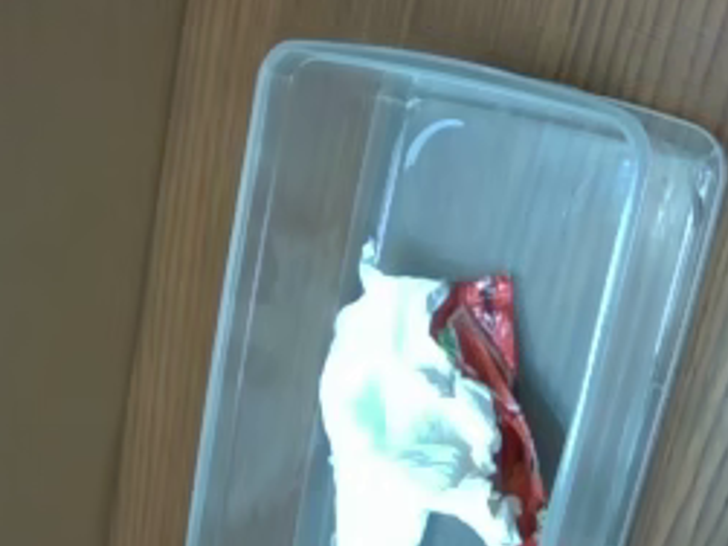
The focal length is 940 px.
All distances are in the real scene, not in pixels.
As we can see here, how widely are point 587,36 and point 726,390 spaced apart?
6.89 inches

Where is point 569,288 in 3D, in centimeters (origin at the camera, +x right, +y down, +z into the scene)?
(10.0, 0.8, 44.8)

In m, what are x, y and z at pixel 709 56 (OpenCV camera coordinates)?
(0.150, -0.093, 0.407)

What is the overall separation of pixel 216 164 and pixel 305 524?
0.226 m

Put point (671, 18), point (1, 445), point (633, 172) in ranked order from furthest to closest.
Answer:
point (1, 445), point (671, 18), point (633, 172)

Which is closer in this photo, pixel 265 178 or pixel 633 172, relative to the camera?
pixel 633 172

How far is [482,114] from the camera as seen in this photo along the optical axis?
473 mm

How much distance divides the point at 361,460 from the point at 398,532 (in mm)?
44

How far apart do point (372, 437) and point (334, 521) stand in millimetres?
77

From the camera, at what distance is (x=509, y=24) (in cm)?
46.7

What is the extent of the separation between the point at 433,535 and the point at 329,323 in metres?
0.129

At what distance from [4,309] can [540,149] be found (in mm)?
329

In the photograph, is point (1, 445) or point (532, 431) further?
point (1, 445)

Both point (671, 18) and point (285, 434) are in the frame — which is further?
point (285, 434)

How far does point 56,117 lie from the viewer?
0.565 m

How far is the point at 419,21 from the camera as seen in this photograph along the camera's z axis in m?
0.500

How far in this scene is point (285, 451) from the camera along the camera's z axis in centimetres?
52.0

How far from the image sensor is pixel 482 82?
1.184 feet

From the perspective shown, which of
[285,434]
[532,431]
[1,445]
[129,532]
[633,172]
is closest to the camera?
[633,172]

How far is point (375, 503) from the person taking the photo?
49.3cm

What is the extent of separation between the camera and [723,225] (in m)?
0.405

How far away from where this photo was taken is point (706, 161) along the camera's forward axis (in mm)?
406

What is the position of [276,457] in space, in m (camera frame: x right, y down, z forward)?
(-0.047, 0.101, 0.513)
